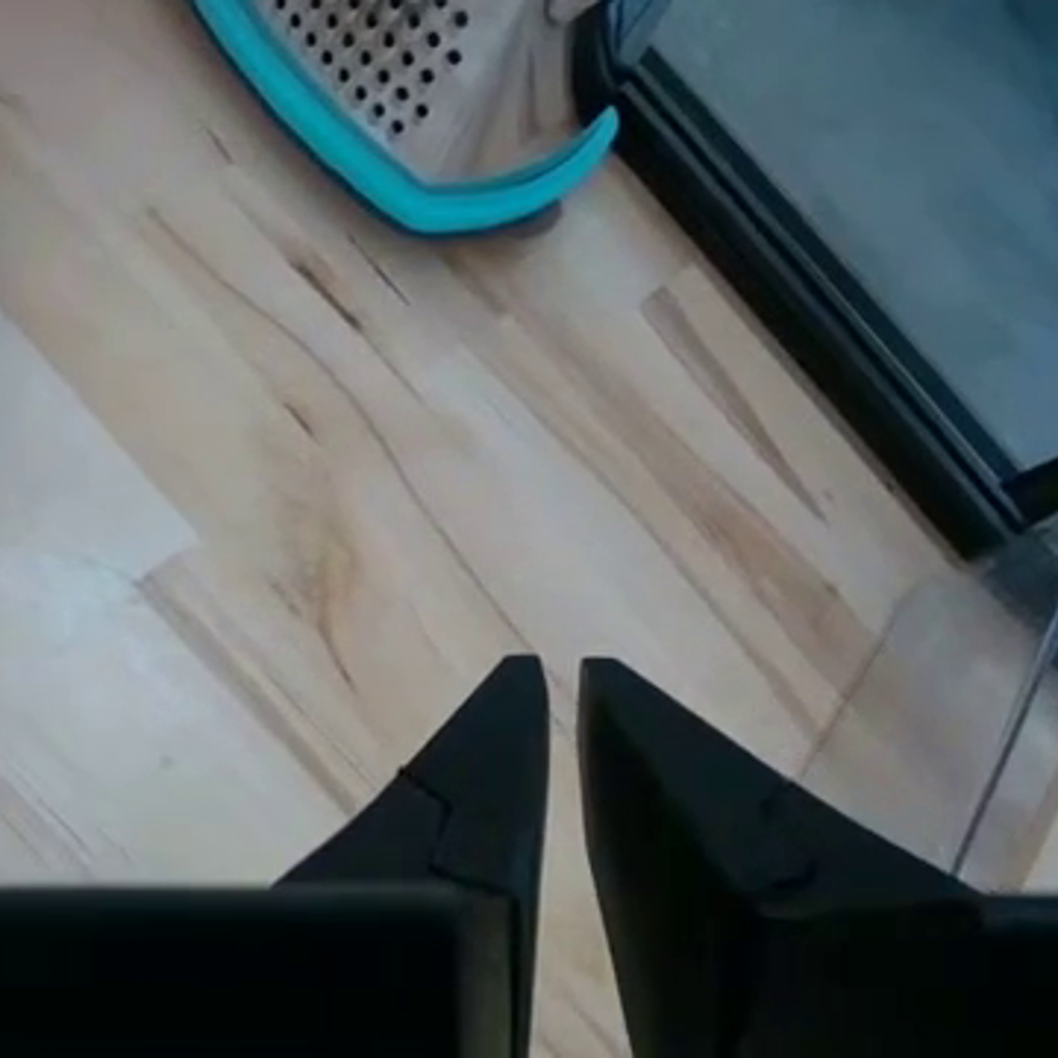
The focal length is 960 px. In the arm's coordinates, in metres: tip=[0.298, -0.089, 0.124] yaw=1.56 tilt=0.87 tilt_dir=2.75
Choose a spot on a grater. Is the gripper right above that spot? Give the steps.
Grater: pixel (418, 89)
Going straight down, the gripper lands at: (276, 834)
Offset right in the picture ≈ 0.008 m
Offset up in the picture ≈ 0.189 m
Picture right, in the arm's axes = (cos(yaw), sin(yaw)) = (cos(1.56), sin(1.56)) = (0.011, 1.000)
Picture up, in the arm's axes = (-sin(yaw), cos(yaw)) = (-1.000, 0.011)
Move = offset right * picture right + offset up * picture up = 0.008 * (0.011, 1.000) + 0.189 * (-1.000, 0.011) = (-0.189, 0.010) m
Goal = tip + move = (0.298, -0.089) + (-0.189, 0.010) = (0.109, -0.079) m
Length of the move = sqrt((-0.189)^2 + 0.010^2) = 0.189 m
Lined up (within 0.02 m)? 0.189 >= 0.02, so no
